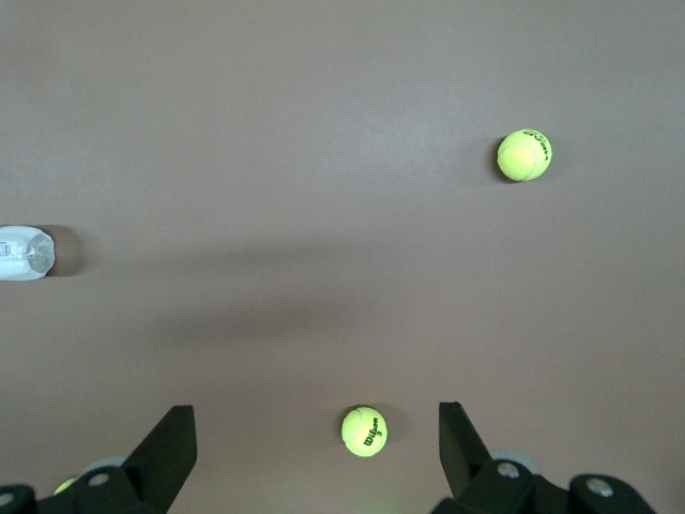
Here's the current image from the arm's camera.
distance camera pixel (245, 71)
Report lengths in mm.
Its depth is about 557 mm.
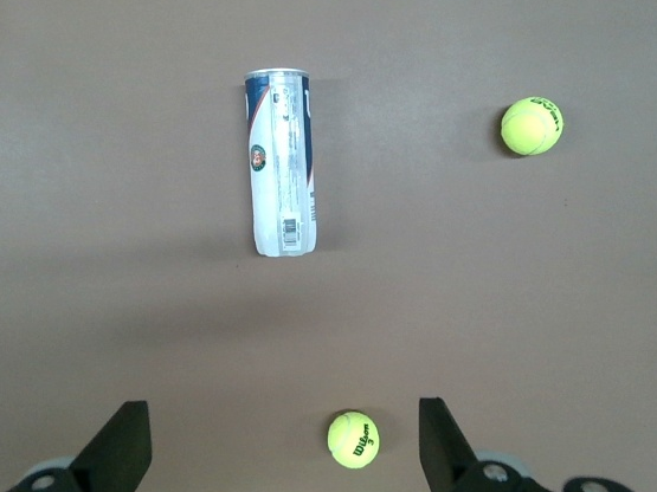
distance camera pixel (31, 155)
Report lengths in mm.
Its depth is about 569 mm.
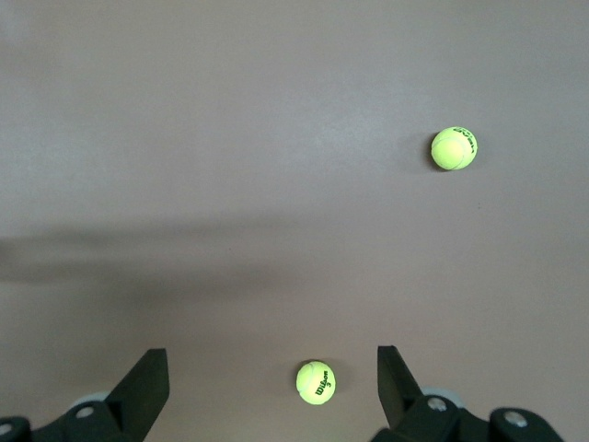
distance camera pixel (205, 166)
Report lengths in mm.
Its depth is about 594 mm.
